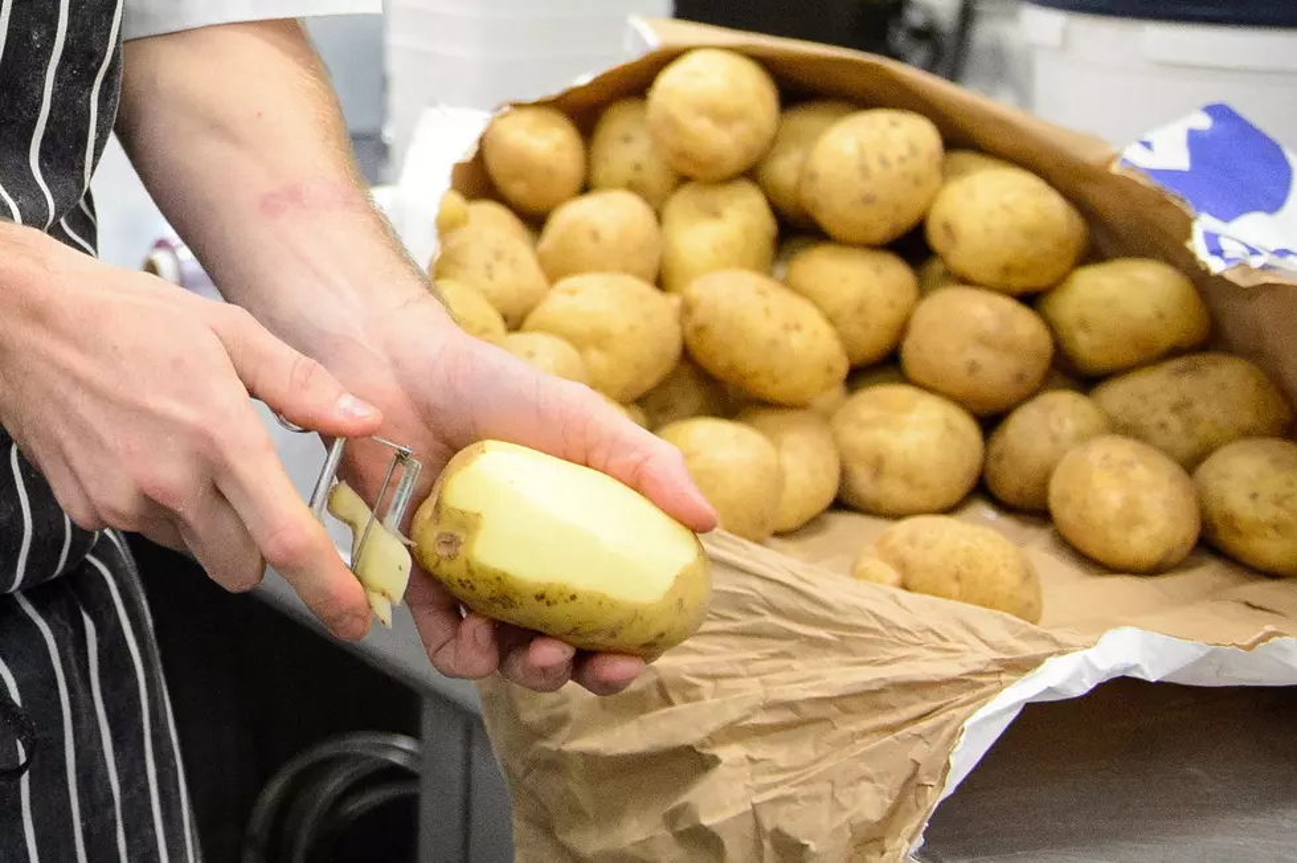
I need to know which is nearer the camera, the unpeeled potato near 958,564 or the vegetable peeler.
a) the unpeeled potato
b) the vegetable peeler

b

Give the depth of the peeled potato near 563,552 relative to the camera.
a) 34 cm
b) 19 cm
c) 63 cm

c

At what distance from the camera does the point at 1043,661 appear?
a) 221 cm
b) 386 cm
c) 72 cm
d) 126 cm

c

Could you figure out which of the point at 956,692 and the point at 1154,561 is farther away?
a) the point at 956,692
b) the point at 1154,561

b

